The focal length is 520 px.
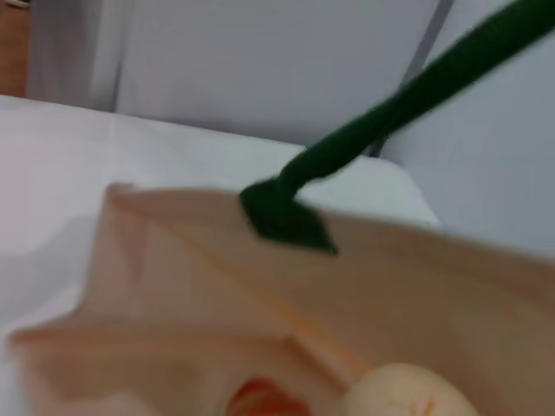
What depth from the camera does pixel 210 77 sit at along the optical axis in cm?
65.8

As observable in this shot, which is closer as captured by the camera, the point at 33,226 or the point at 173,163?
the point at 33,226

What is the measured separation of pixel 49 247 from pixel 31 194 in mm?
67

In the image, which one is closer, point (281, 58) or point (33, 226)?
point (33, 226)

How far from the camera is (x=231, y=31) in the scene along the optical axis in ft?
2.054

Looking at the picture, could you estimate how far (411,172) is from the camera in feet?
2.336

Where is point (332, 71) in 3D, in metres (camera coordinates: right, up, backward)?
(0.065, 0.183, -0.700)

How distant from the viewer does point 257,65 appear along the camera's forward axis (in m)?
0.665

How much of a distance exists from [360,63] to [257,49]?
0.474ft

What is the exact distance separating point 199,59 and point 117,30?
99 mm

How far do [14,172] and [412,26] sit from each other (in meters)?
0.503

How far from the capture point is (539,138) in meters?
0.518

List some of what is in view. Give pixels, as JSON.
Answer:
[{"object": "pastry", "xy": [408, 394]}, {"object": "bread", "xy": [261, 401]}]

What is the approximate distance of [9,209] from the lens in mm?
413

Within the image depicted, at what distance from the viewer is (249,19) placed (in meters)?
0.622

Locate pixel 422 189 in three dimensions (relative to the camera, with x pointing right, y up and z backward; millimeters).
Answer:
(180, 26, -681)

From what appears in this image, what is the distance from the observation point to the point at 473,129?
2.004 ft
